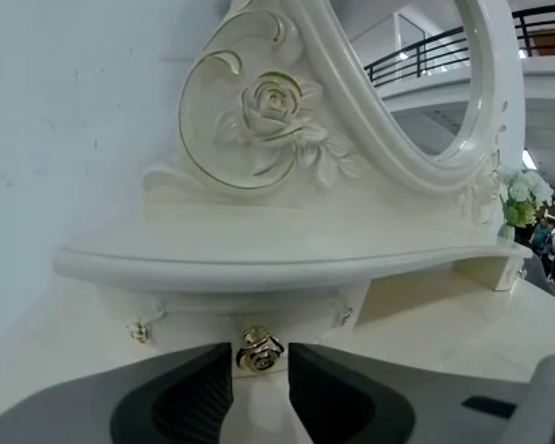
[request] What's the depth of the raised shelf located at (292,262) in this frame? Round it.
[reply] 8 cm.
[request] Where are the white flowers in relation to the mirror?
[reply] To the right of the mirror
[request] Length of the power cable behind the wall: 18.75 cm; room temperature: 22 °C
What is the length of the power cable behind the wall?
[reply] The power cable behind the wall is 18.75 cm long.
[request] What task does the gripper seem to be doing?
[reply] Opening or closing a small drawer
[request] Can you measure the surface at (300,284) to the raised shelf located at (292,262)? Round it.
[reply] It's about 1 cm.
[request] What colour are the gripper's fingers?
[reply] Black
